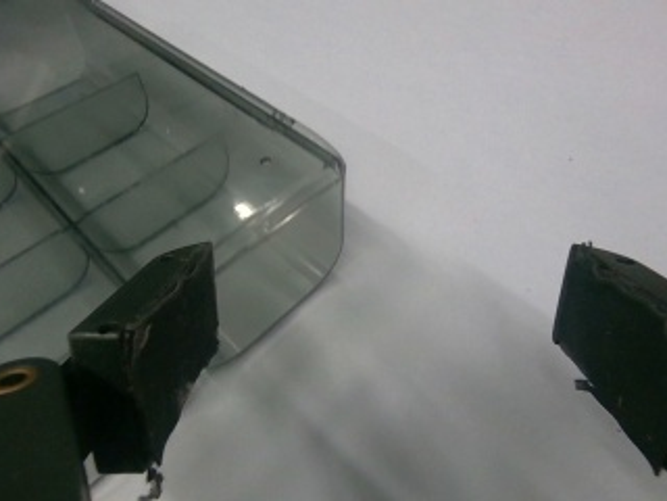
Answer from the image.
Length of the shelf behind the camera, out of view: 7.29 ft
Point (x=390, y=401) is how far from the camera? That's 13.5 cm.
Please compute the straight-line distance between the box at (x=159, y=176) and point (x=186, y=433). That's roughly 10.9 cm.
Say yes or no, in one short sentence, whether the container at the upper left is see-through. Yes, the container is see-through.
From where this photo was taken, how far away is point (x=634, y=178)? I'd estimate 18.7 cm.
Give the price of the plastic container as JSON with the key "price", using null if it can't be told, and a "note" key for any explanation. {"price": null, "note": "The price can't be told from the photo."}
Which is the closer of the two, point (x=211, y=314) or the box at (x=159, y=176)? Pretty sure it's point (x=211, y=314).
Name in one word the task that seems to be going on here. Grasping
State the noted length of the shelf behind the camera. 7.29 ft
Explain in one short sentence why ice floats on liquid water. Ice floats because it is less dense than liquid water.
